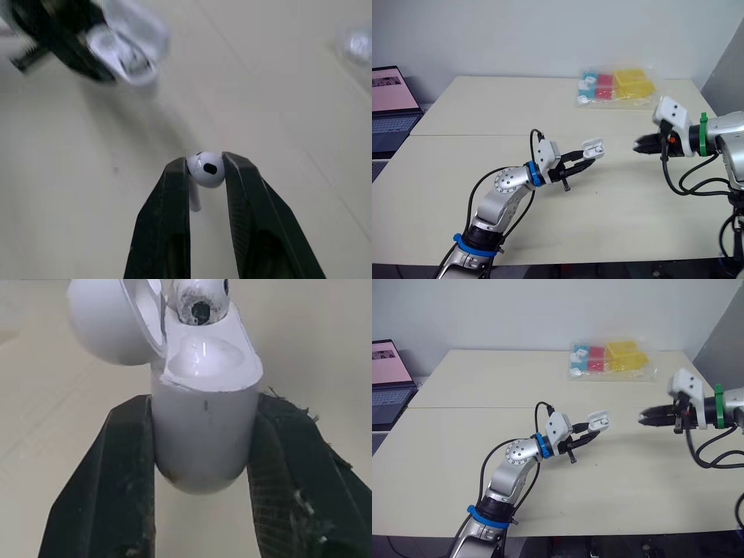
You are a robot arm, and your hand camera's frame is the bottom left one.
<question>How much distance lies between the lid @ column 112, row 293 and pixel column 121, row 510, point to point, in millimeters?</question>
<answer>35 millimetres</answer>
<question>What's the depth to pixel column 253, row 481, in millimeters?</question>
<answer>84 millimetres</answer>
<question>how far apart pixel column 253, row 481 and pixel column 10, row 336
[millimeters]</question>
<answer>474 millimetres</answer>
